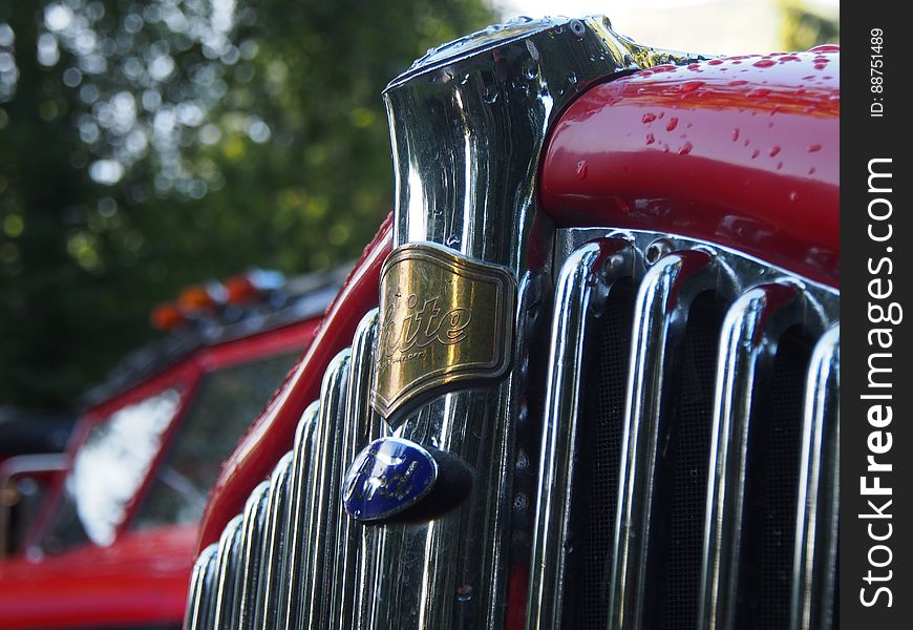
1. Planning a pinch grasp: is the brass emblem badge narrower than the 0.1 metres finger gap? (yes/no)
Yes.
